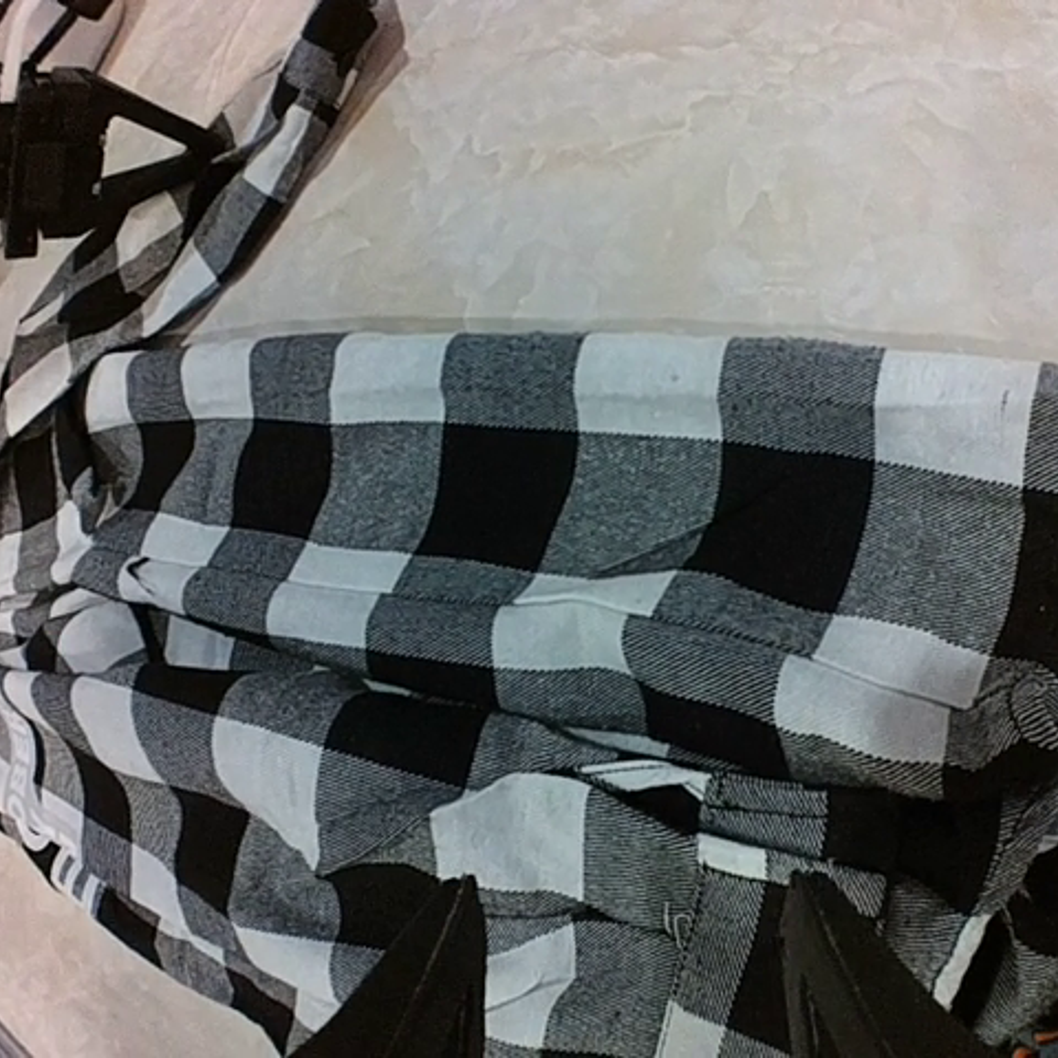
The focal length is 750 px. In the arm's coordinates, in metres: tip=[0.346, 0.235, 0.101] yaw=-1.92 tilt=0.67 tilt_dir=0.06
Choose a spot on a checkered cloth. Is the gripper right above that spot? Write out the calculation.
Checkered cloth: pixel (629, 629)
Spot straight below the gripper: (723, 819)
Error right in the picture: about -0.023 m
Error up in the picture: about 0.043 m
Picture right, in the arm's axes = (cos(yaw), sin(yaw)) = (cos(-1.92), sin(-1.92)) = (-0.342, -0.940)
Picture up, in the arm's axes = (-sin(yaw), cos(yaw)) = (0.940, -0.342)
Move = error right * picture right + error up * picture up = -0.023 * (-0.342, -0.940) + 0.043 * (0.940, -0.342) = (0.048, 0.007) m
New position = tip + move = (0.346, 0.235) + (0.048, 0.007) = (0.394, 0.242) m
Length of the move = sqrt(0.048^2 + 0.007^2) = 0.049 m
Lined up (within 0.02 m)? 0.049 >= 0.02, so no
